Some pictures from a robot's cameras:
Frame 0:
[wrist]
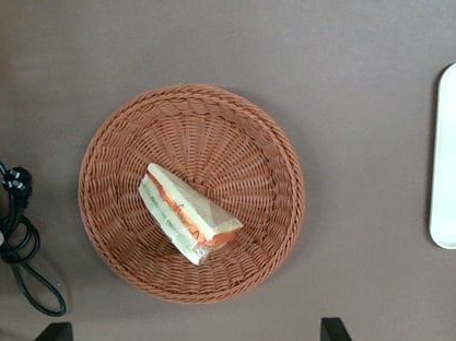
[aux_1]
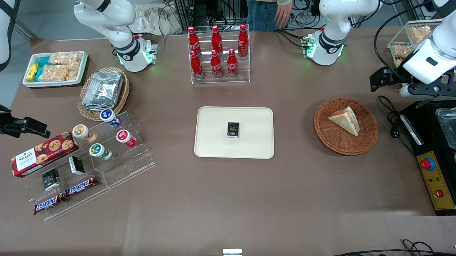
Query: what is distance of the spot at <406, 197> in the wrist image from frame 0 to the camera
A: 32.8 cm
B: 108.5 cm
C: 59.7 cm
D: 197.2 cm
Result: C
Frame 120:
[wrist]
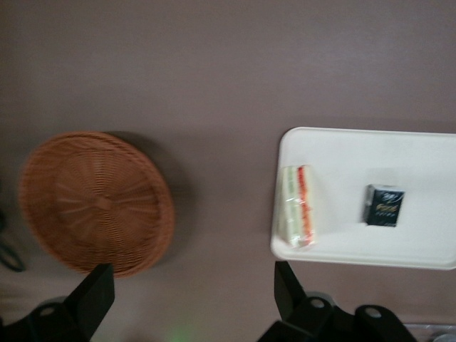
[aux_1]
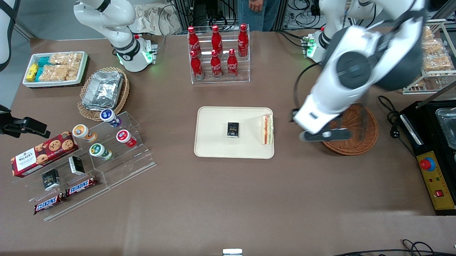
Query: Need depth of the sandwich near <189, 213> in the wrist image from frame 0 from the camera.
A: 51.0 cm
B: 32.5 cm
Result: A
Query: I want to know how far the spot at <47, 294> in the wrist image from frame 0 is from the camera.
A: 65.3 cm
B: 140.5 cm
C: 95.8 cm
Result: A
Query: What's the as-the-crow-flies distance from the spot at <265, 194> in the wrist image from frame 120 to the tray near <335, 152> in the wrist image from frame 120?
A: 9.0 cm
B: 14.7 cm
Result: B
